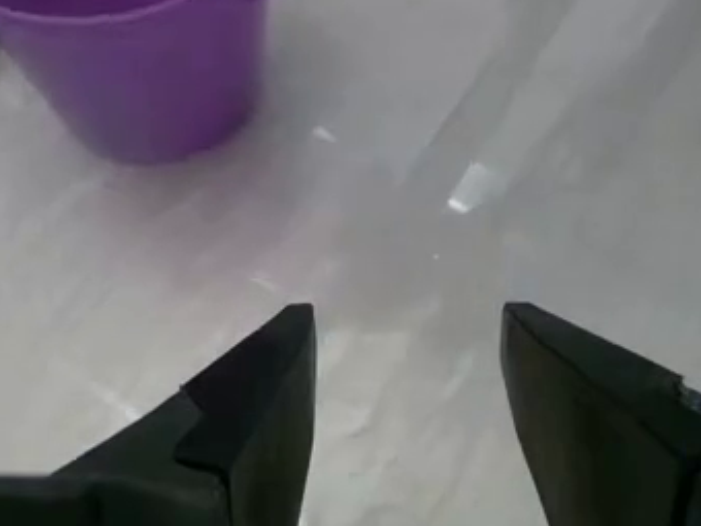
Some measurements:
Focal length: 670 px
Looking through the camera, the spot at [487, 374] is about 0.30 m away.
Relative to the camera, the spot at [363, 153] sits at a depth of 0.34 m.
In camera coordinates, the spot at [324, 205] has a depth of 0.33 m.
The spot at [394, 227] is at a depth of 0.33 m.
